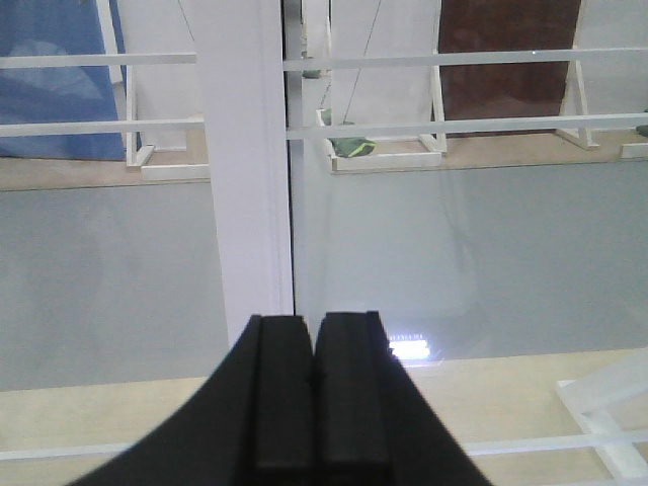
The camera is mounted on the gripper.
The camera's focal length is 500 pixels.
In this picture, how far from the camera is the point at column 256, row 128? -> Depth: 0.478 m.
Please report the distance between the lens and the point at column 192, row 116. -> Approximately 0.497 m.
Order the point at column 93, row 135 and the point at column 337, row 308 by distance to the camera: which is closest? -> The point at column 93, row 135 is closer to the camera.
what is distance of the point at column 197, row 427 to the camera -> The camera is 0.081 m from the point at column 197, row 427.
